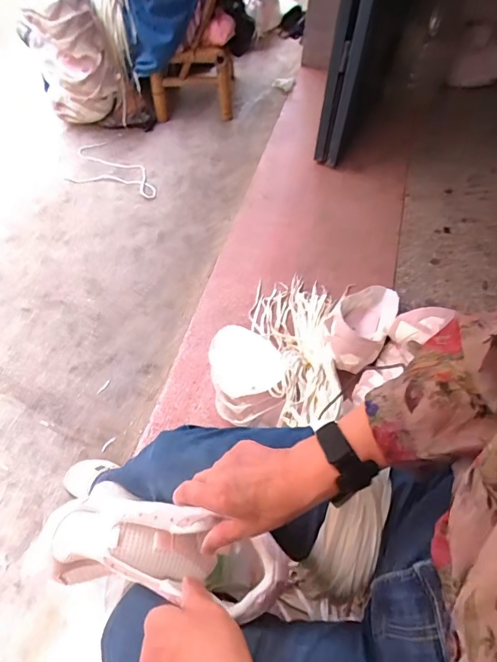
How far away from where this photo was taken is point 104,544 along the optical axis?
415 mm

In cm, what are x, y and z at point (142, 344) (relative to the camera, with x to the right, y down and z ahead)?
(-27.8, 3.6, 107.7)

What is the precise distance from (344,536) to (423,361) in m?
0.19

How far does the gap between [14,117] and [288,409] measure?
1.74 metres

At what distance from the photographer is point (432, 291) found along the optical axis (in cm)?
116.7

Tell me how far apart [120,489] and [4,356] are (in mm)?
703

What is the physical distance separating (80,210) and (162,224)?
11.65 inches

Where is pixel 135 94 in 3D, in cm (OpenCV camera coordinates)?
(-42.7, -89.5, 154.5)

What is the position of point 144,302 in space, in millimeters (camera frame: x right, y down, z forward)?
(-293, -80, 1152)

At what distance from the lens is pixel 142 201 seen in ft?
4.62

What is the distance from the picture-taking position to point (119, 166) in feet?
5.02

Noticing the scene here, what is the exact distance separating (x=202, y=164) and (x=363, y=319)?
0.88 m

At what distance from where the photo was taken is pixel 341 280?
3.934 feet

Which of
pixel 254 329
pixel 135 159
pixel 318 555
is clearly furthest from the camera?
pixel 135 159

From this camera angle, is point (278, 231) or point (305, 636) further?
point (278, 231)

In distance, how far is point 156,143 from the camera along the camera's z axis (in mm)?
1602

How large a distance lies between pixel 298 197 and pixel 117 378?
826 mm

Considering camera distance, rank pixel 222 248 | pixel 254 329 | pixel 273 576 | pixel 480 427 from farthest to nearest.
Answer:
pixel 222 248 → pixel 254 329 → pixel 273 576 → pixel 480 427

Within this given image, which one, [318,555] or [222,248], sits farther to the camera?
[222,248]

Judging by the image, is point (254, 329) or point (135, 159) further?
point (135, 159)

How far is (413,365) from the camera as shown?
1.135 ft

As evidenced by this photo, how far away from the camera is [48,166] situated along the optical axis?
1522 millimetres

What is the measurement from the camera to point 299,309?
1106 mm
